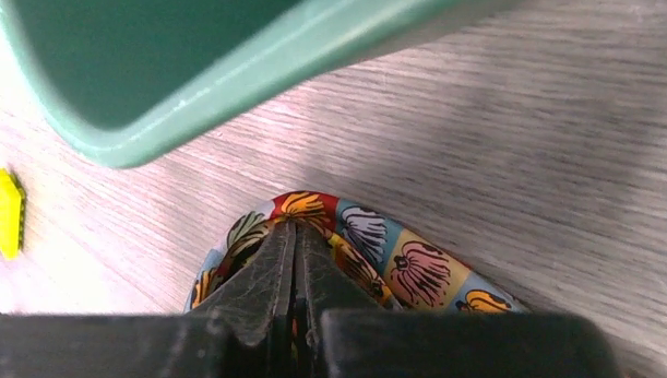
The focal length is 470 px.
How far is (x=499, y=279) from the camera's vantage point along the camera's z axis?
12.6 centimetres

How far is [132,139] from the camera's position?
5.5 centimetres

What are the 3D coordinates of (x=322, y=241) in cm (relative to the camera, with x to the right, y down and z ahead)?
(-0.3, 1.3, 12.1)

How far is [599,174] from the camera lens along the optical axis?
10.4 cm

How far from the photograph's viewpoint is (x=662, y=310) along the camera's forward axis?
0.105m

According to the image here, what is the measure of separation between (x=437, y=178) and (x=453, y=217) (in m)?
0.011

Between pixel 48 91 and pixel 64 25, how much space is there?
0.043 feet

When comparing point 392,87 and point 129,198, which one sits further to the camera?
point 129,198

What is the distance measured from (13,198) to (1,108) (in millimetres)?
71

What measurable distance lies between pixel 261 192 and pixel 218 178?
0.025 meters

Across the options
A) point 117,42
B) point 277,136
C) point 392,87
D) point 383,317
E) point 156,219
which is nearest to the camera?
point 383,317

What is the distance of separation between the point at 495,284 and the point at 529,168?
0.034 metres

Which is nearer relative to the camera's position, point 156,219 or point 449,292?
point 449,292

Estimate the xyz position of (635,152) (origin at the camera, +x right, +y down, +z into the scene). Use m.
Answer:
(0.061, -0.008, 0.099)

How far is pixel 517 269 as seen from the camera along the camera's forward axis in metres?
0.122

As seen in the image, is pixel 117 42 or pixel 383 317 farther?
pixel 117 42

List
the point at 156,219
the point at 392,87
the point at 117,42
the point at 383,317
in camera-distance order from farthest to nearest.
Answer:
the point at 156,219
the point at 392,87
the point at 117,42
the point at 383,317

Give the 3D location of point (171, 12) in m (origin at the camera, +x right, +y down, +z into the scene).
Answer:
(-0.031, -0.033, 0.086)

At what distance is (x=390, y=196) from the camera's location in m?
0.140

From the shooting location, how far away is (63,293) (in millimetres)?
375

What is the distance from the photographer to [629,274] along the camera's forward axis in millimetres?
107

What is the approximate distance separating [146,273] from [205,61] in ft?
0.674

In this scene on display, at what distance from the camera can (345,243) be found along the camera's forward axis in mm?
142
